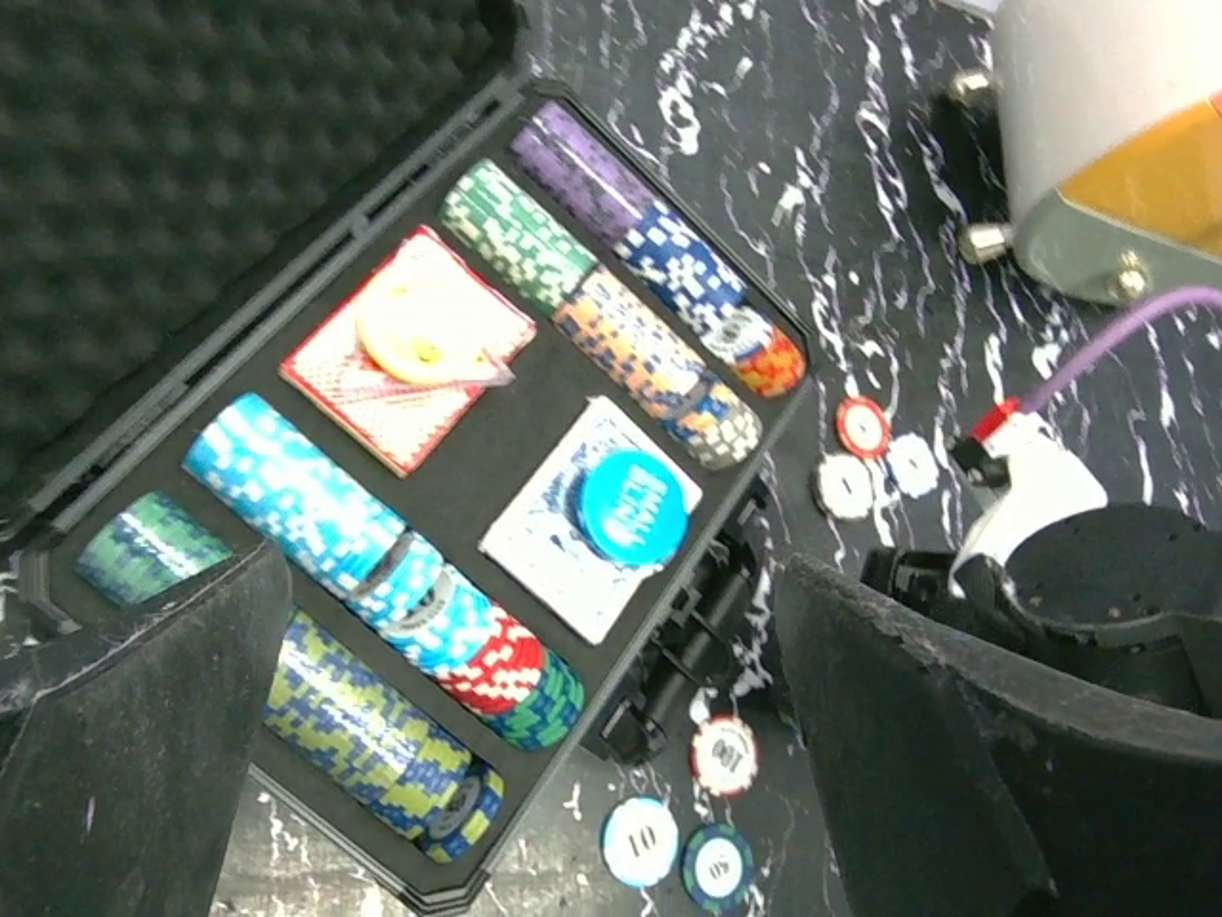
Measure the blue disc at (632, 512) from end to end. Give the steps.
Actual size ~ 4.8 cm
Edge pixels: (632, 449), (632, 564)
Size in pixels = 564 - 449 = 115 px
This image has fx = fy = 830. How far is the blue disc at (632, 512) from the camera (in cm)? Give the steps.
Depth = focal length * actual size / size in pixels = 830 * 4.8 / 115 = 34.6 cm
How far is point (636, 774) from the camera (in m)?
0.40
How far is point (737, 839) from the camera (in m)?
0.41
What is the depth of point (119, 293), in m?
0.30
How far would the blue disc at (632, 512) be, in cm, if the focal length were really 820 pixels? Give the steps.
Depth = focal length * actual size / size in pixels = 820 * 4.8 / 115 = 34.2 cm
